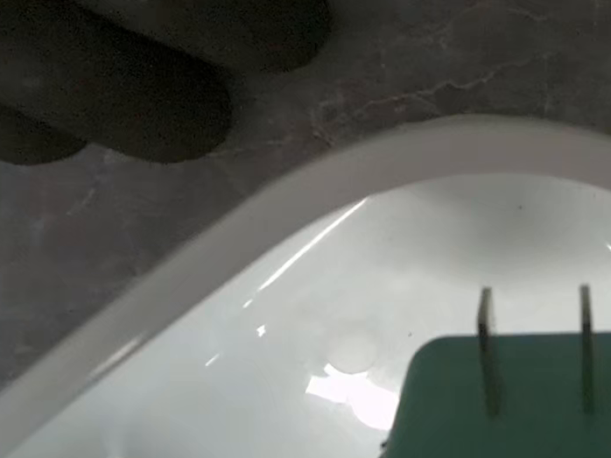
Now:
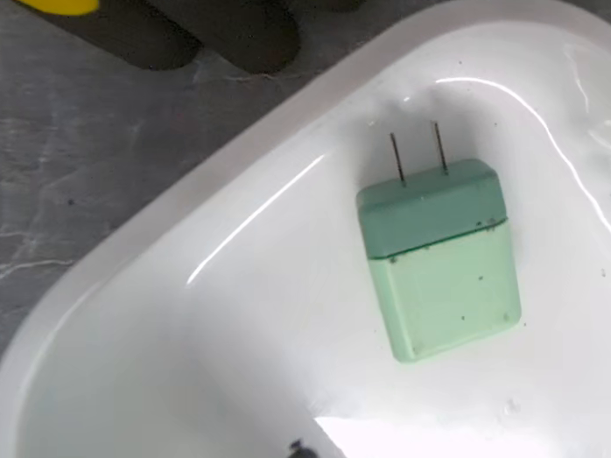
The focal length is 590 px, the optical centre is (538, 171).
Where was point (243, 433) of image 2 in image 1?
out of view
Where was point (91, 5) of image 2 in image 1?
out of view
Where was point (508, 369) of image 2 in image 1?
out of view
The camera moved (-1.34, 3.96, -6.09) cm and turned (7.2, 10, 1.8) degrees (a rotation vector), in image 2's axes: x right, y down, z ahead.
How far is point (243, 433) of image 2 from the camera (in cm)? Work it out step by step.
In image 1: out of view, so can't triangulate
Depth ~ 17.6 cm
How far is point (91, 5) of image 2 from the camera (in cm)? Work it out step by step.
In image 1: out of view, so can't triangulate
Depth ~ 13.8 cm
